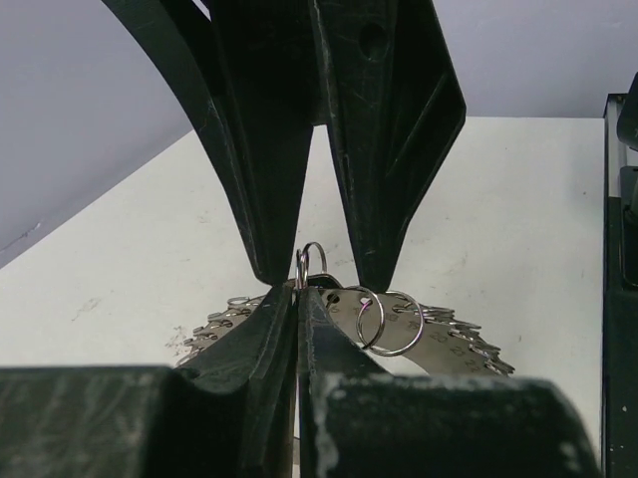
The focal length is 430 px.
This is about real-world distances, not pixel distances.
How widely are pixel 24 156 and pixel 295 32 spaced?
65.4cm

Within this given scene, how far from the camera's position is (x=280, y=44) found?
6.08 inches

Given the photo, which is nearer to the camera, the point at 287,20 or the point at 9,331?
the point at 287,20

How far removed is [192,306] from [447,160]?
38.1 centimetres

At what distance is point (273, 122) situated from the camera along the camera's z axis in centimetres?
16.7

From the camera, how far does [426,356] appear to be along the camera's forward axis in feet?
0.51

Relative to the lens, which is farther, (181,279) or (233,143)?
(181,279)

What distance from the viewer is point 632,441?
27.5cm

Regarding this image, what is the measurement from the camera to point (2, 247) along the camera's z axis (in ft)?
2.08

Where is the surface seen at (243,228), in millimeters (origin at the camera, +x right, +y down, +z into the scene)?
(-28, -4, 162)

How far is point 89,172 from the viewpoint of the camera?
2.422 feet

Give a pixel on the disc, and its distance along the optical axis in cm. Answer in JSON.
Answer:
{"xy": [450, 344], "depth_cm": 15.3}

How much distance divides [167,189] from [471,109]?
51.8 cm

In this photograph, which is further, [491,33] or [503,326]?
[491,33]

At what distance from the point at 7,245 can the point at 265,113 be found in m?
0.66

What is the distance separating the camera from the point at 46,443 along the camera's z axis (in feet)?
0.10

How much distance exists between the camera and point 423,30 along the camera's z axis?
135mm

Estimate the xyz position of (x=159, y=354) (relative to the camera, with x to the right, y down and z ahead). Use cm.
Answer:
(-15.4, 11.0, 40.8)
